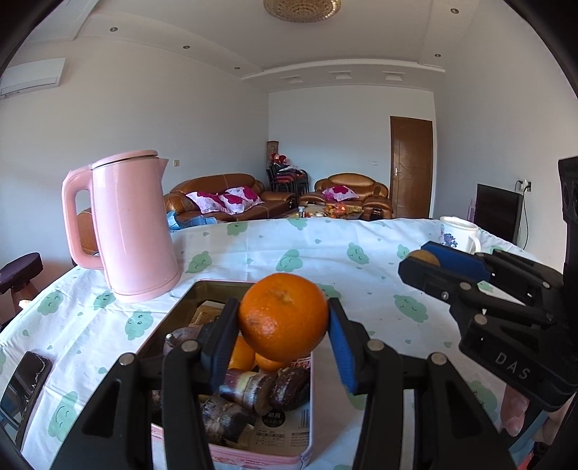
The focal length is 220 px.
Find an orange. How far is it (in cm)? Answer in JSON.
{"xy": [284, 313], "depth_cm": 9.5}
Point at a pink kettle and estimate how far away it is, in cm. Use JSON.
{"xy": [137, 258], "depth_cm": 28.1}
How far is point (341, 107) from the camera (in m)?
3.657
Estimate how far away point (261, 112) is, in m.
4.066
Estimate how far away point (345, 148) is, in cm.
391.1
